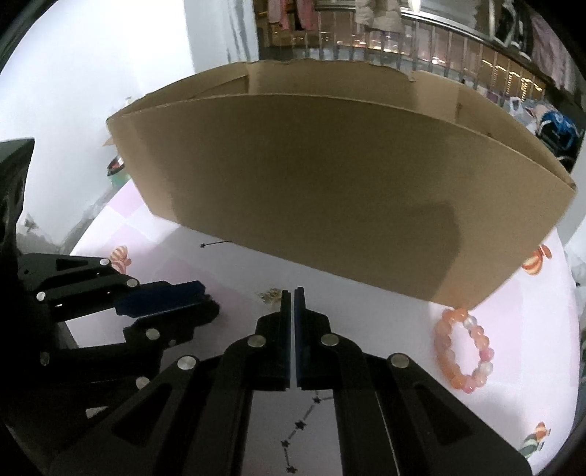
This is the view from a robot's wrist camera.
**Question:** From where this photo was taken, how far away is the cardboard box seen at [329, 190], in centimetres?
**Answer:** 9.6

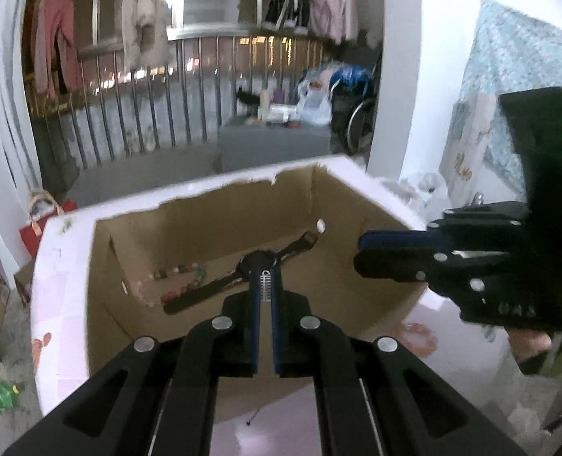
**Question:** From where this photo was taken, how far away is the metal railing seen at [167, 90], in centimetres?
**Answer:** 175.3

